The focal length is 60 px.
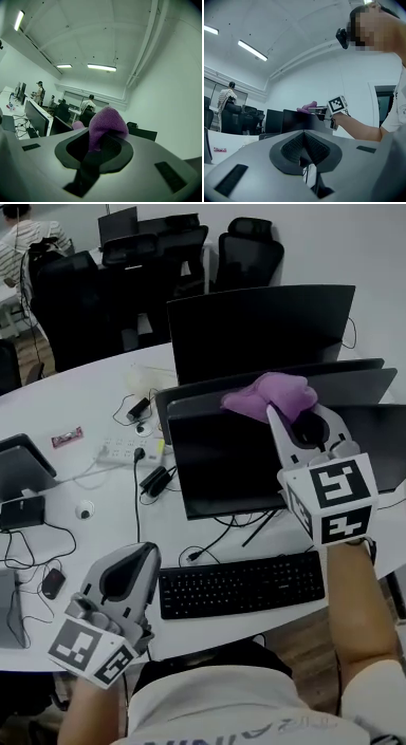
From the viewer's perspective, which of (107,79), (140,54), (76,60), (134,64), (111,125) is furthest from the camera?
(107,79)

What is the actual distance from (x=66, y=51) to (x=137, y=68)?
11.238ft

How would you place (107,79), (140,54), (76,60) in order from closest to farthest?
1. (140,54)
2. (76,60)
3. (107,79)

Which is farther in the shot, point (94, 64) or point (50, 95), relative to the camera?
point (50, 95)

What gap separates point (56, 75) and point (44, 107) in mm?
2815

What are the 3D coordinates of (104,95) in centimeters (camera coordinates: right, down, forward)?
(19.3, -31.3, 303.3)

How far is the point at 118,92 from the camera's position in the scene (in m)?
3.430

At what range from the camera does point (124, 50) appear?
168.1cm

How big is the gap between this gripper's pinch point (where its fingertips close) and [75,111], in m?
3.412

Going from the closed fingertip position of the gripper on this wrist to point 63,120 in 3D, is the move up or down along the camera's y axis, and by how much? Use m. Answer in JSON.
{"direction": "down", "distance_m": 0.393}

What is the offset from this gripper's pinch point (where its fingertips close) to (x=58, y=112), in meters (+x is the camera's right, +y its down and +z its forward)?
(-1.012, 0.252, 1.111)

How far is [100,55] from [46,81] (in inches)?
164.04

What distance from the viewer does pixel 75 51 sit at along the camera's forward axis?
2170 mm

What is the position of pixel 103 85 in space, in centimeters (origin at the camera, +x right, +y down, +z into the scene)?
(16.6, -94.2, 362.0)

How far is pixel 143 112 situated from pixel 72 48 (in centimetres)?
380.4

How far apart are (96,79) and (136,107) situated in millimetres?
2865

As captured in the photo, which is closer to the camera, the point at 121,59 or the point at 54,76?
the point at 121,59

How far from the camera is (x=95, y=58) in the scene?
2486 millimetres

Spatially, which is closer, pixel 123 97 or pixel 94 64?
pixel 94 64

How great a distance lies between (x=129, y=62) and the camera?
2.112m

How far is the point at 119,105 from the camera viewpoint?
3.463 meters

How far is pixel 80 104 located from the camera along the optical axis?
4.028 meters

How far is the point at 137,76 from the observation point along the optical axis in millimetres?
2028

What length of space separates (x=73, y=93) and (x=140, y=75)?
442.0 cm

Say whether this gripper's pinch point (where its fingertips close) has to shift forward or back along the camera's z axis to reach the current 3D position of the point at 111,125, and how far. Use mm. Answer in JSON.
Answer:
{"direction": "back", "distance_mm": 35}

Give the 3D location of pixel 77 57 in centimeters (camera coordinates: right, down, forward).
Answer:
(-122.4, -234.2, 261.4)

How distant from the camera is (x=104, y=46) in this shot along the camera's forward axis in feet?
5.744
